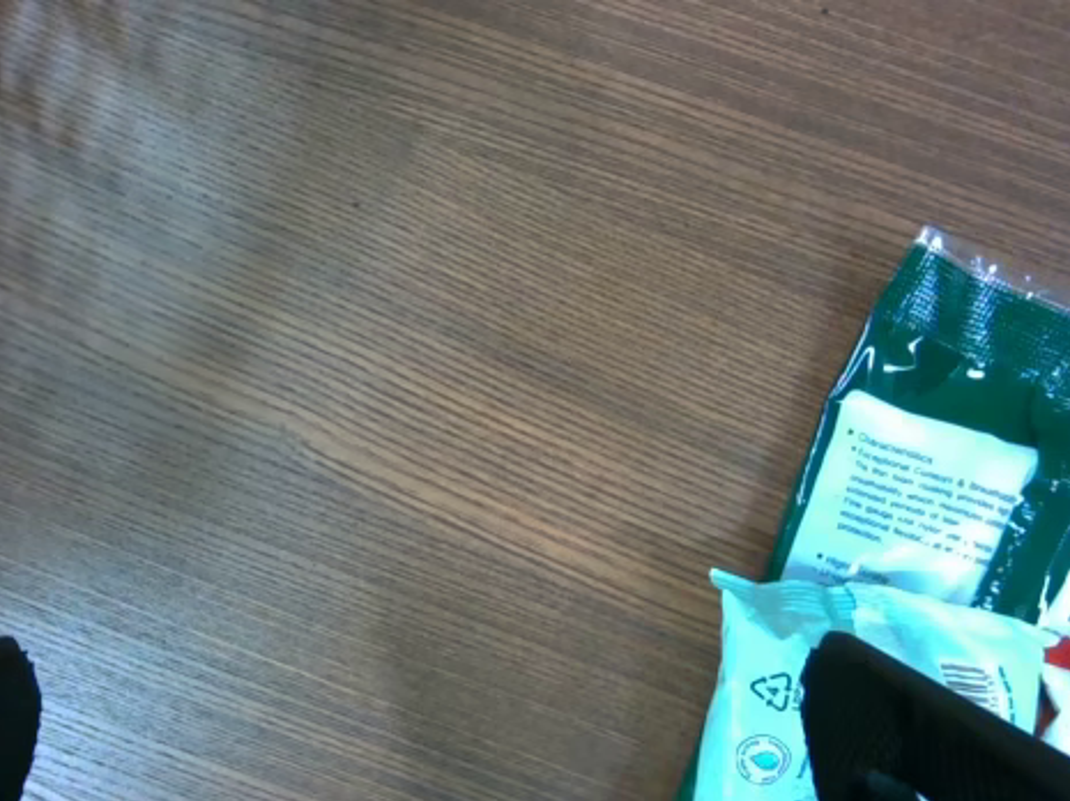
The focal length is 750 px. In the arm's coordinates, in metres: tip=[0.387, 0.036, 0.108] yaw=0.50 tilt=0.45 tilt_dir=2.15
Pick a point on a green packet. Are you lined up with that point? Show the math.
Green packet: pixel (979, 484)
Going straight down, the gripper lands at: (437, 532)
Offset right in the image ≈ 0.146 m
Offset up in the image ≈ 0.017 m
Image right, in the arm's axes = (cos(yaw), sin(yaw)) = (cos(0.50), sin(0.50)) = (0.878, 0.479)
Image up, in the arm's axes = (-sin(yaw), cos(yaw)) = (-0.479, 0.878)
Move = offset right * image right + offset up * image up = 0.146 * (0.878, 0.479) + 0.017 * (-0.479, 0.878) = (0.120, 0.085) m
Goal = tip + move = (0.387, 0.036) + (0.120, 0.085) = (0.507, 0.121) m
Length of the move = sqrt(0.120^2 + 0.085^2) = 0.147 m
Lined up (within 0.02 m)? 0.147 >= 0.02, so no
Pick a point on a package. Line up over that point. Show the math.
Package: pixel (972, 647)
Going straight down, the gripper lands at: (437, 532)
Offset right in the image ≈ 0.134 m
Offset up in the image ≈ -0.023 m
Image right, in the arm's axes = (cos(yaw), sin(yaw)) = (cos(0.50), sin(0.50)) = (0.878, 0.479)
Image up, in the arm's axes = (-sin(yaw), cos(yaw)) = (-0.479, 0.878)
Move = offset right * image right + offset up * image up = 0.134 * (0.878, 0.479) + (-0.023) * (-0.479, 0.878) = (0.129, 0.044) m
Goal = tip + move = (0.387, 0.036) + (0.129, 0.044) = (0.516, 0.080) m
Length of the move = sqrt(0.129^2 + 0.044^2) = 0.136 m
Lined up before moving (within 0.02 m)? 0.136 >= 0.02, so no
